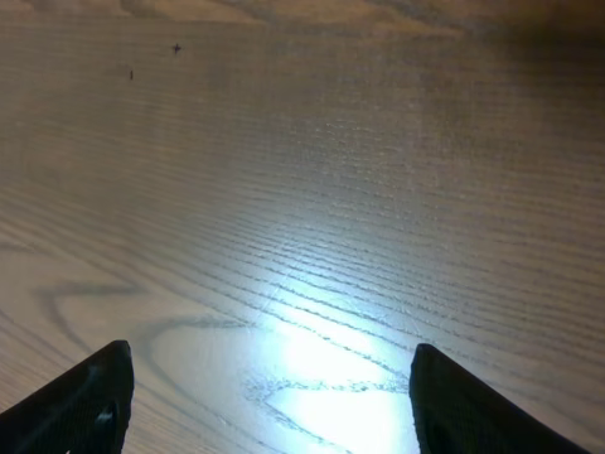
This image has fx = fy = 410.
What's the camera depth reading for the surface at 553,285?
201 mm.
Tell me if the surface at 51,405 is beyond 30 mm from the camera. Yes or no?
Yes.
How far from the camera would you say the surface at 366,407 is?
240 mm.
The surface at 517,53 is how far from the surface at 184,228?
204 mm.
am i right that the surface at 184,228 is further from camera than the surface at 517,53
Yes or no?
Yes.
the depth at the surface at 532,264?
202 mm.
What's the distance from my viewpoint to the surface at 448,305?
218 mm.
